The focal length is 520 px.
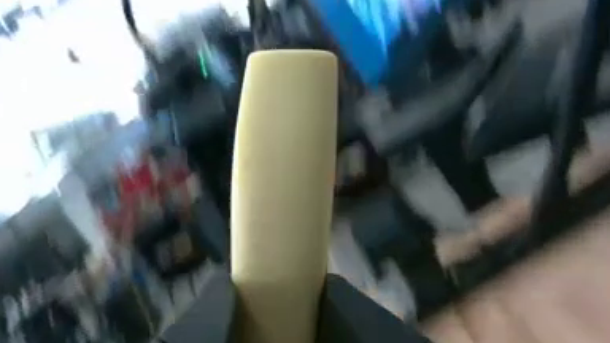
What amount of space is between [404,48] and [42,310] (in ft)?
12.985

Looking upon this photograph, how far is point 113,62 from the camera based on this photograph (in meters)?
3.569

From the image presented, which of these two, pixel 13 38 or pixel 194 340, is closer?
pixel 194 340

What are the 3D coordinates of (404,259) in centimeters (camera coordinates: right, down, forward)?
(12.1, 11.1, 66.1)

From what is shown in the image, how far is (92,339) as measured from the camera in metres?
4.065

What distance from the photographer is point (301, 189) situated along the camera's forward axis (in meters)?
0.097

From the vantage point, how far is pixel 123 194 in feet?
12.653

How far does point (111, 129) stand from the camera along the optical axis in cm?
370.0

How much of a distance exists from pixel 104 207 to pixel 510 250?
12.096 ft

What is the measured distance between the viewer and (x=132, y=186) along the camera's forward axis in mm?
3857

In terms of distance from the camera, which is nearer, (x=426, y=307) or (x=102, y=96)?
(x=426, y=307)

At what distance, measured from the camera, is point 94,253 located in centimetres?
397.3

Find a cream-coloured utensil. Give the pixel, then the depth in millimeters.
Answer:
[283, 204], 97 millimeters

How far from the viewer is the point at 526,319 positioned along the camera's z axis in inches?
22.16

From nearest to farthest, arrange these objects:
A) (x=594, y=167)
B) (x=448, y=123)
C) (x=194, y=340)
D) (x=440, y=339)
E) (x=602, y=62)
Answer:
(x=194, y=340), (x=440, y=339), (x=594, y=167), (x=602, y=62), (x=448, y=123)

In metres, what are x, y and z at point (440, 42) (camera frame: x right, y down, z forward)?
(0.283, -0.274, 1.172)

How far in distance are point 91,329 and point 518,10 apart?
3.966m
